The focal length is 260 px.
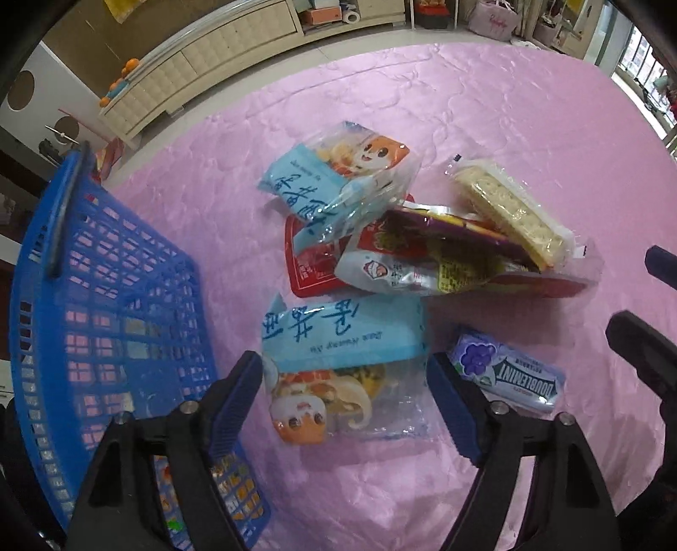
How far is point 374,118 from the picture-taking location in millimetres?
180

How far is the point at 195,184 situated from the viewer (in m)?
0.200

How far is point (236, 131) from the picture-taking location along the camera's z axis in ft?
0.686

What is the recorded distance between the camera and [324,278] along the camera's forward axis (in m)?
0.147

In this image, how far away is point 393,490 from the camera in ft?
0.361

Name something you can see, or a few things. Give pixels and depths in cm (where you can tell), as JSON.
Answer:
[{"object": "pink quilt", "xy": [508, 106], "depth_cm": 16.3}, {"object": "purple Doublemint gum pack", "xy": [506, 373], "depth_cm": 10.3}, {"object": "blue plastic basket", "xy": [84, 318]}, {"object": "light blue cartoon snack bag", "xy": [338, 364], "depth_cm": 10.7}, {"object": "red packet", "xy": [311, 262], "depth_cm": 15.0}, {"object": "cracker pack", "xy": [508, 207], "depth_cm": 12.1}]

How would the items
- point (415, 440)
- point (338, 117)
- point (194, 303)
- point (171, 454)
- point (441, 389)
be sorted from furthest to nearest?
point (338, 117) → point (194, 303) → point (415, 440) → point (441, 389) → point (171, 454)

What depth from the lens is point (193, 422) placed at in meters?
0.061

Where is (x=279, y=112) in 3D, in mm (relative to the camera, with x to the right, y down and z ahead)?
(-55, -152, 204)

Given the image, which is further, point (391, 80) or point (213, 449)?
point (391, 80)

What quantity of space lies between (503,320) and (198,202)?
0.239 metres

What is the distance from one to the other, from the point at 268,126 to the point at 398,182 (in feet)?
0.506

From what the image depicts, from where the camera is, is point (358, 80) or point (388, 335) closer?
point (388, 335)

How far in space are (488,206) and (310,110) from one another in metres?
0.167

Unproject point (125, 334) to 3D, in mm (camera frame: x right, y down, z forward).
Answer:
(-94, 25, 84)

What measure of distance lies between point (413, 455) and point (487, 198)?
152 millimetres

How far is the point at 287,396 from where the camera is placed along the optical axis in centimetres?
10.6

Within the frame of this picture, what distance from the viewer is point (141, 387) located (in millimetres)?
83
